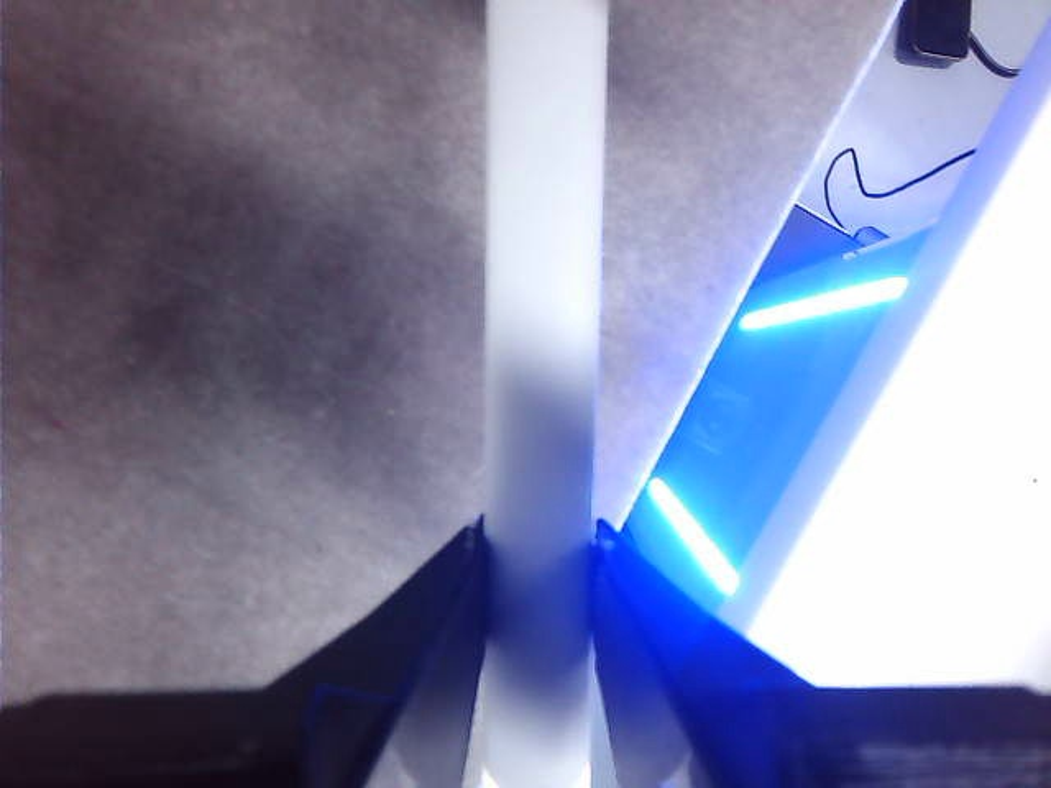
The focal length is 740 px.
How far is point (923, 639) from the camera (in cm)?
23.3
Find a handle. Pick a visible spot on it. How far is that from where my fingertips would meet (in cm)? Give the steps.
Where the fingertips would meet: at (537, 545), depth: about 13.3 cm
Handle: at (541, 327), depth: about 11.0 cm
Ahead = object depth - fingertip depth = 11.0 - 13.3 = -2.3 cm
Right of the fingertips: about 0.1 cm
Down from the fingertips: about -3.7 cm
Distance = sqrt(ahead^2 + right^2 + down^2) = sqrt((-2.3)^2 + 0.1^2 + (-3.7)^2) = 4.4 cm
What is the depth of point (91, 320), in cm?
19.4
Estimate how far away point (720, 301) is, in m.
0.213
